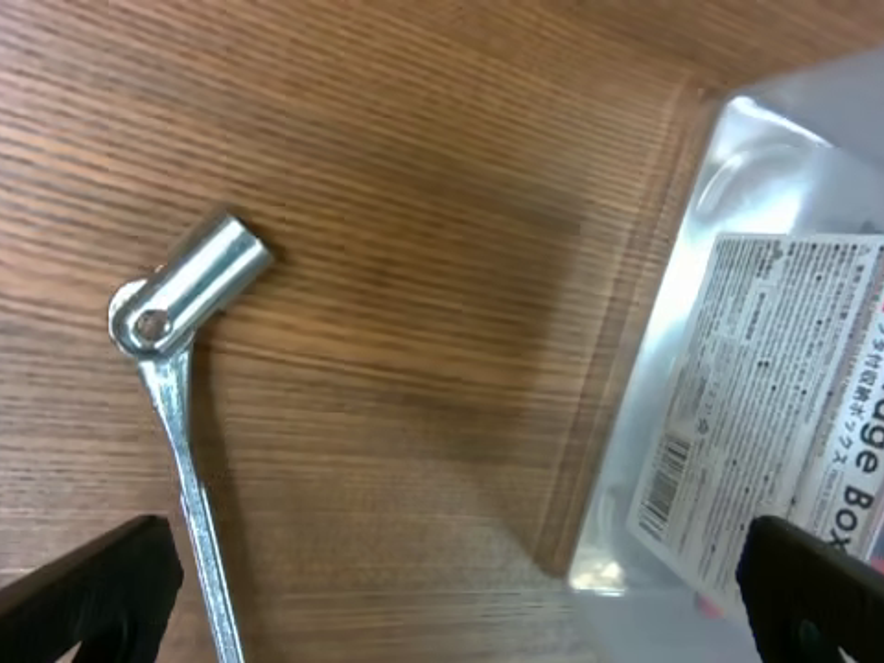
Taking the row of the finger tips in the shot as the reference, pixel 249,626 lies below it.
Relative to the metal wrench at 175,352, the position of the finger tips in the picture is lower.
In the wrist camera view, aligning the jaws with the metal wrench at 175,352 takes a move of 58 mm to the left and 15 mm up.
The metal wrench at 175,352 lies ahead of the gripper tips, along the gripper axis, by 37 mm.
